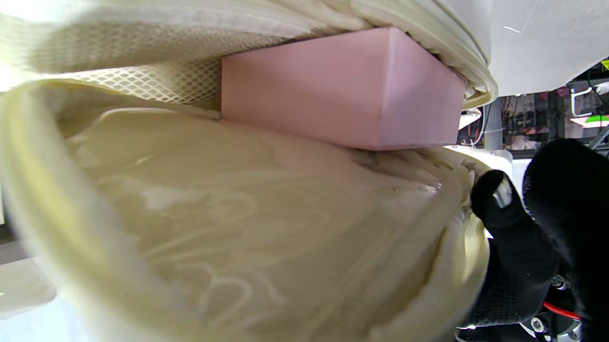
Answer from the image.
* **the point at (65, 324) to the point at (27, 298) dist (inches):** 2.1
* **the point at (65, 324) z-depth (inches):** 12.6
